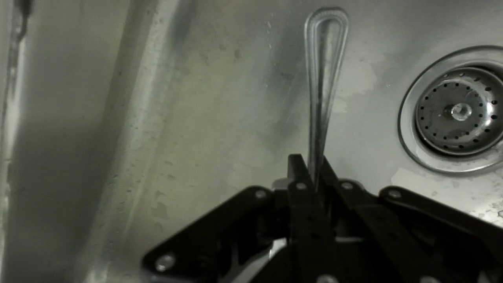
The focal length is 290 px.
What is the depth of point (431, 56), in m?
0.238
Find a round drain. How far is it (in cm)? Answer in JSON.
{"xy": [459, 111], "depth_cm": 25.4}
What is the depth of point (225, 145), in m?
0.276
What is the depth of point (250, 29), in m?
0.236
